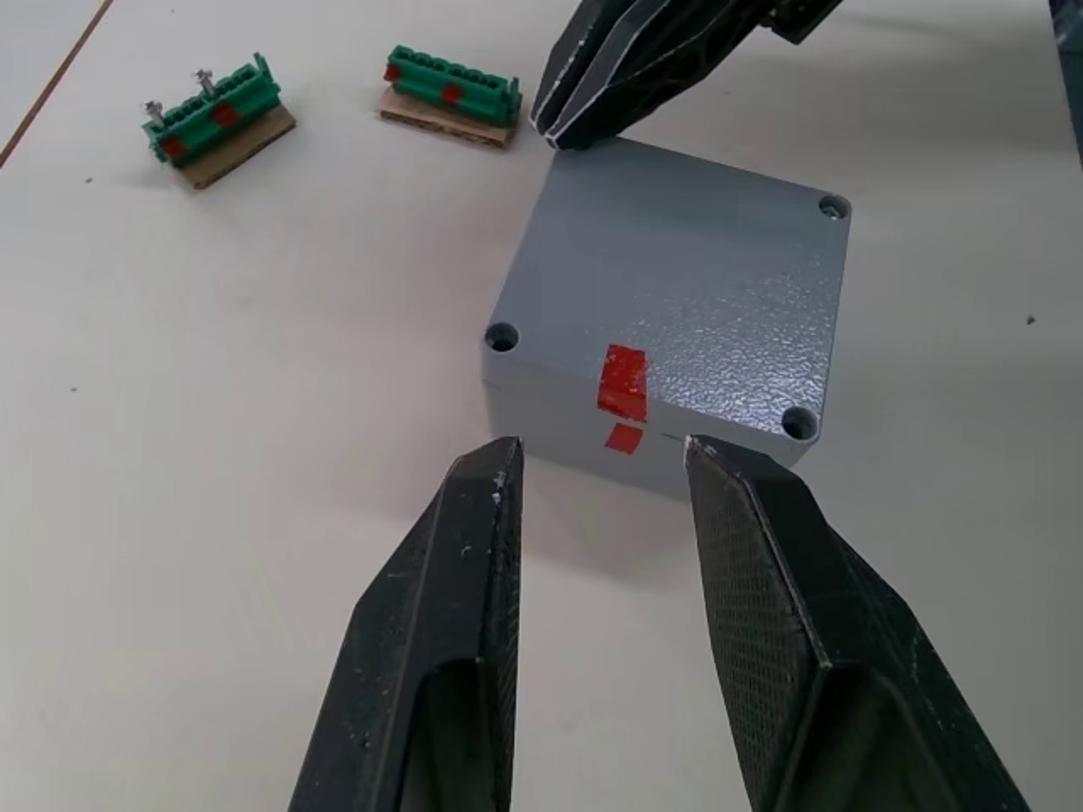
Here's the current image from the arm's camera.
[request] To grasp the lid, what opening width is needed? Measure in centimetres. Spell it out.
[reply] eight centimetres
